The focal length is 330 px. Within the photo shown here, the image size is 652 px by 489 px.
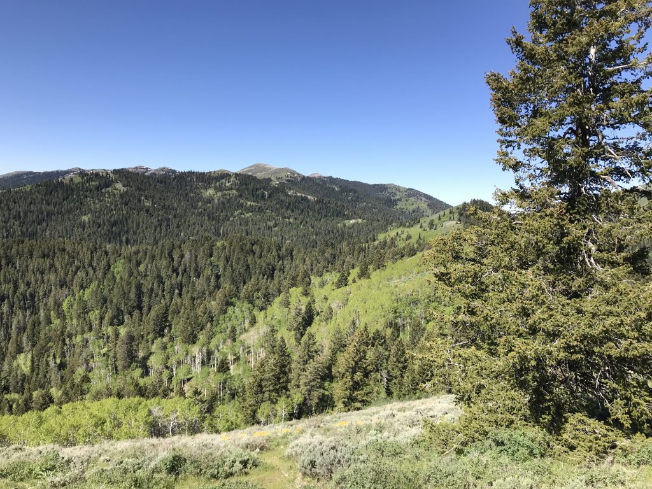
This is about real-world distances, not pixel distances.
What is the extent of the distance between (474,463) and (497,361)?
3019 millimetres

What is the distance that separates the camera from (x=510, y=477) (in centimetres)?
829

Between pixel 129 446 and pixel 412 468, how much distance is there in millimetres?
13974

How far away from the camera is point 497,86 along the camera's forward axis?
1130 centimetres

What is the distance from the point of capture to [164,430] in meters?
60.5

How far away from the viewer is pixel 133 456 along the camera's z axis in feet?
46.7

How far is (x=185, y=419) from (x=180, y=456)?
186ft

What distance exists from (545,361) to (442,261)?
4567 mm

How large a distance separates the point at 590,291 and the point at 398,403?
30.7m

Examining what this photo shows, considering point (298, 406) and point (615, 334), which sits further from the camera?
point (298, 406)

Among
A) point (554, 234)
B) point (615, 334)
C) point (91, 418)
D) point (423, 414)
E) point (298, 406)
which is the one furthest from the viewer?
point (298, 406)

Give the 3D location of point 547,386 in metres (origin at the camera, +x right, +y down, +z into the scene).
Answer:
(6.75, 4.34, 10.10)

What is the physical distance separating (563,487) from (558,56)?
1202cm

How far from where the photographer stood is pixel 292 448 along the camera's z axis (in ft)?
49.9

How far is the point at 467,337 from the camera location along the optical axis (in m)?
12.2

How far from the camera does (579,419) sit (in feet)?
30.8

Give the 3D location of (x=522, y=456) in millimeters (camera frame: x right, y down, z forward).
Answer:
(5577, 6011, 9398)

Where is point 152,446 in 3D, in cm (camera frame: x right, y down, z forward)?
(-853, 990, 1627)

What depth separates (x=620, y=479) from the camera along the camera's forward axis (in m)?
7.32

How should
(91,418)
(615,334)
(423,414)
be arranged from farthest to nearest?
1. (91,418)
2. (423,414)
3. (615,334)

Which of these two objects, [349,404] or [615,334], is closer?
[615,334]

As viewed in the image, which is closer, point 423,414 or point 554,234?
point 554,234

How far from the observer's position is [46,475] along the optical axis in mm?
11219
